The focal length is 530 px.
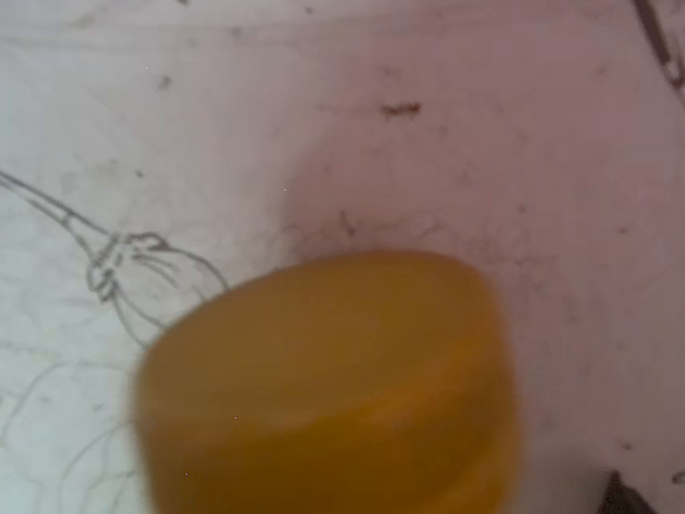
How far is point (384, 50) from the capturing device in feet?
0.221

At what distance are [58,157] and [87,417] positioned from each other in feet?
0.142

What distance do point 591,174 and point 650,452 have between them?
0.158ft

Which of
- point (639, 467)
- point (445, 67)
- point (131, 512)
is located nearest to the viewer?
point (445, 67)

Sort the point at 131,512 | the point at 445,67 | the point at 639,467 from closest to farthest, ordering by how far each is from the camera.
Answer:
1. the point at 445,67
2. the point at 639,467
3. the point at 131,512

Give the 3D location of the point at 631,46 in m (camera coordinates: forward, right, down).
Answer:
(0.061, 0.037, -0.025)

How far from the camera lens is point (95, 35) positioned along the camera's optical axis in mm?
73

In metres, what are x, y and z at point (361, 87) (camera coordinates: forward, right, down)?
(0.070, 0.003, -0.021)

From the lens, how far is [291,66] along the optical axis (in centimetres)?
7.0

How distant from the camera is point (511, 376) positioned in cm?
8.3

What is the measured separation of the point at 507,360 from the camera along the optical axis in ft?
0.267

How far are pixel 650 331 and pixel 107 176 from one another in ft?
0.273

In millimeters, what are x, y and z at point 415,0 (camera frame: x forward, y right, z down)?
(64, 9, -30)

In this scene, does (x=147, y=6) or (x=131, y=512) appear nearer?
(x=147, y=6)

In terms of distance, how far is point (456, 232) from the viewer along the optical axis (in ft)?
0.248

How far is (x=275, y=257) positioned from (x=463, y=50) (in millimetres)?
39

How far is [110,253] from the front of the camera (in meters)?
0.087

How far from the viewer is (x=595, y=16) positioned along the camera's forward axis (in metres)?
0.061

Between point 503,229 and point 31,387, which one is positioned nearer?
point 503,229

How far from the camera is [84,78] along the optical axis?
0.076 m

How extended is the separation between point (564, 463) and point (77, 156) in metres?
0.088

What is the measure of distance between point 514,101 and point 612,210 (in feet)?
0.067
